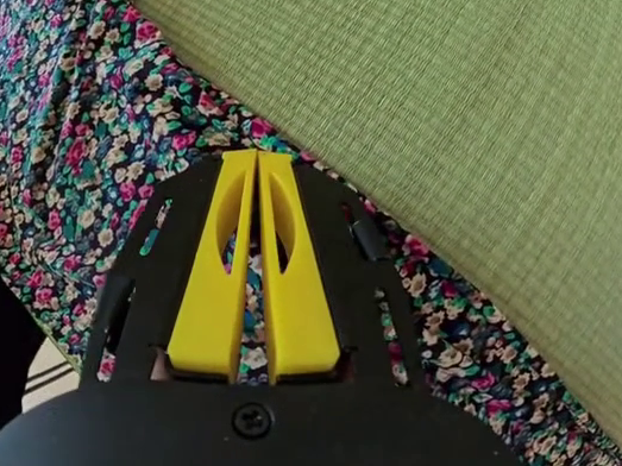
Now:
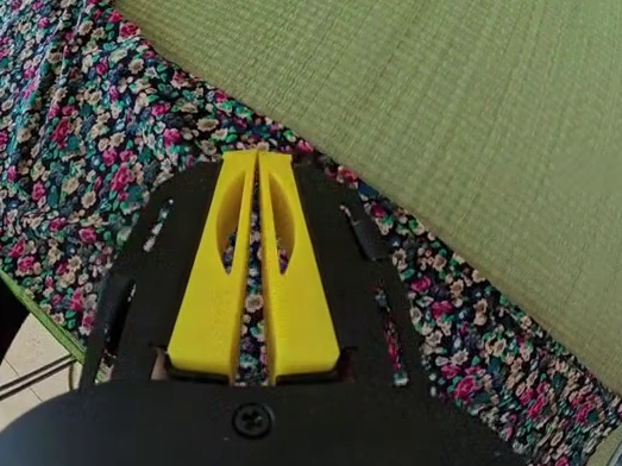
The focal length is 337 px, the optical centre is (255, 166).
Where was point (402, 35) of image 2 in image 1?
[501, 46]
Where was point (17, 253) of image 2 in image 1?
[35, 284]
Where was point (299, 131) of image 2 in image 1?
[359, 179]
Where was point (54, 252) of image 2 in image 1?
[71, 290]
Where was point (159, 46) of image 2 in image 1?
[186, 53]
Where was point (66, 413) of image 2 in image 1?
on the gripper
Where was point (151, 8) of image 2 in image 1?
[178, 1]
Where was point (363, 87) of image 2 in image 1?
[447, 119]
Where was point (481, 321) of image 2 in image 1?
[539, 416]
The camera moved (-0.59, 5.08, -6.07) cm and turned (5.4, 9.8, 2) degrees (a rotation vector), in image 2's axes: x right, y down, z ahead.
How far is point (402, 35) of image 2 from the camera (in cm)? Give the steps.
Match in image 1: (501, 46)
Lens distortion: too large to triangulate
Depth ≈ 26.6 cm
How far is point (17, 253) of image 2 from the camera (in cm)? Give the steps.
Match in image 1: (35, 284)
Lens distortion: too large to triangulate
Depth ≈ 26.5 cm
